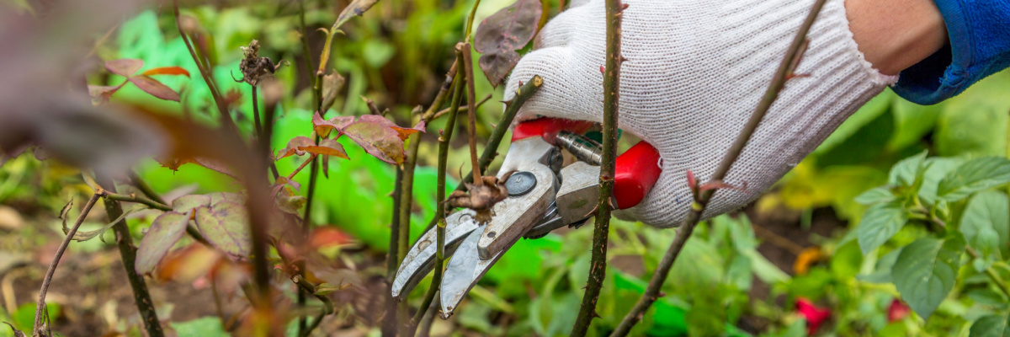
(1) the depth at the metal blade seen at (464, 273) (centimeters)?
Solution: It's 36.1 centimeters away.
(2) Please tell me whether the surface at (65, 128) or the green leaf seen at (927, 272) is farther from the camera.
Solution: Farther: the green leaf seen at (927, 272)
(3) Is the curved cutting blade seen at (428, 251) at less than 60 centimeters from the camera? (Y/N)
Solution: Y
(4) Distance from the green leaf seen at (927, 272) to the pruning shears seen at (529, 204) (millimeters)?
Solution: Estimated: 222 millimeters.
